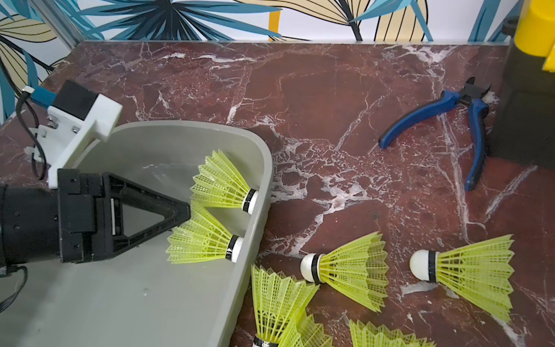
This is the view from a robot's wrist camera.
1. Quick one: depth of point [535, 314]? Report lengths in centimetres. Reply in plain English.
Roughly 22.9 cm.
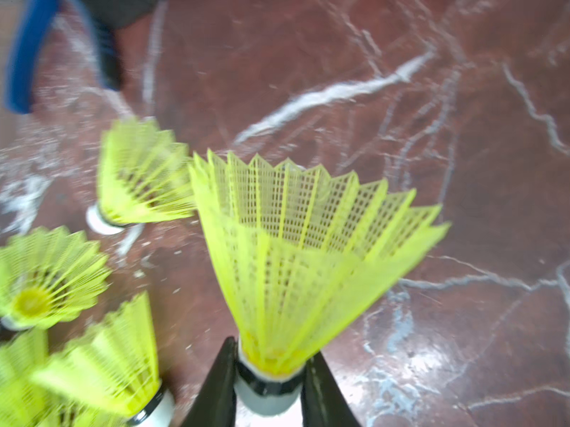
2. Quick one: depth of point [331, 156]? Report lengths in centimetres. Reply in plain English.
Roughly 15.7 cm.
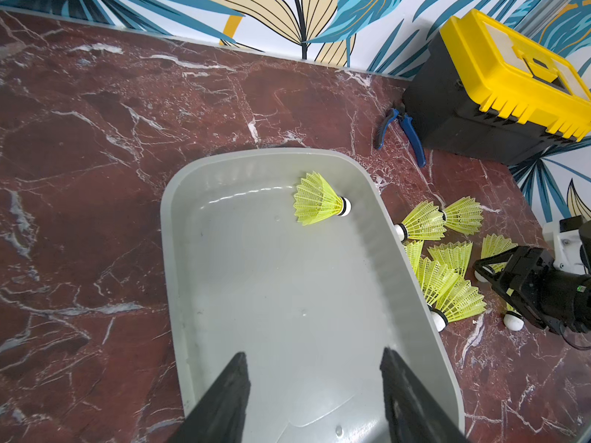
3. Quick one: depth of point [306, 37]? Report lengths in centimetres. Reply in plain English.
Roughly 48.1 cm.
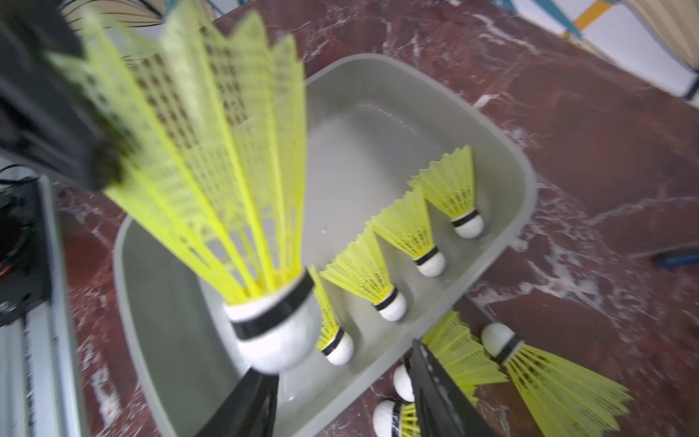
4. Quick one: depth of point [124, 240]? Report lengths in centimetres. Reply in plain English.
Roughly 23.4 cm.
